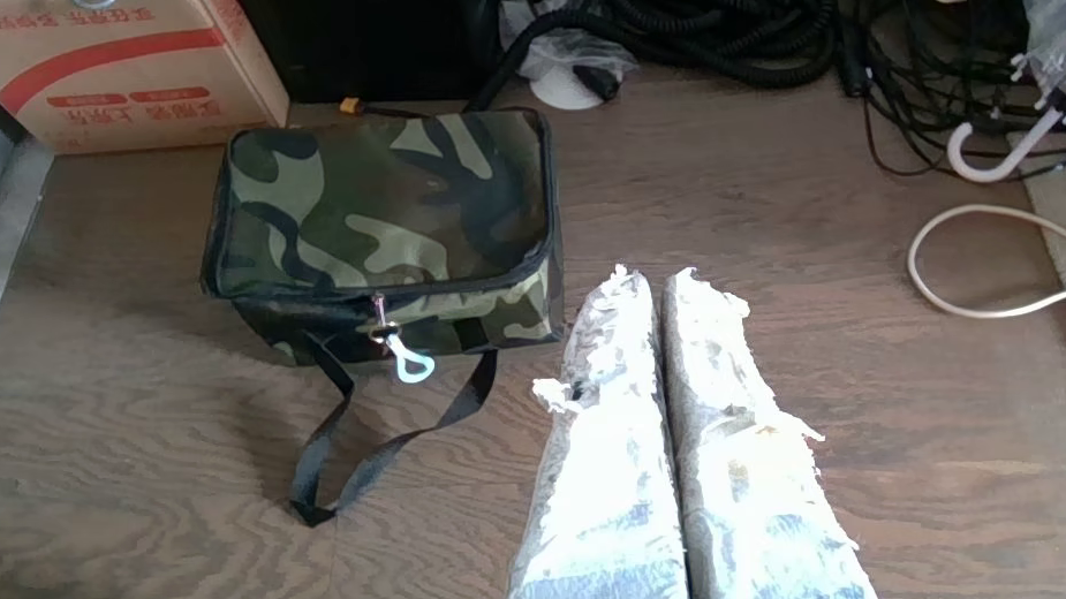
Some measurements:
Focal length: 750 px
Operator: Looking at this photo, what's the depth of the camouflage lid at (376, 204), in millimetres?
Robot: The camouflage lid at (376, 204) sits about 677 millimetres away.
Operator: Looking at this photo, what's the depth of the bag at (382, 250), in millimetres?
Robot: The bag at (382, 250) sits about 663 millimetres away.
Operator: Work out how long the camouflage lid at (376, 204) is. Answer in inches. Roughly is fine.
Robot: That's around 12 inches.
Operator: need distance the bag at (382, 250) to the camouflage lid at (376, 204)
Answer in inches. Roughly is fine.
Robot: Just about 2 inches.
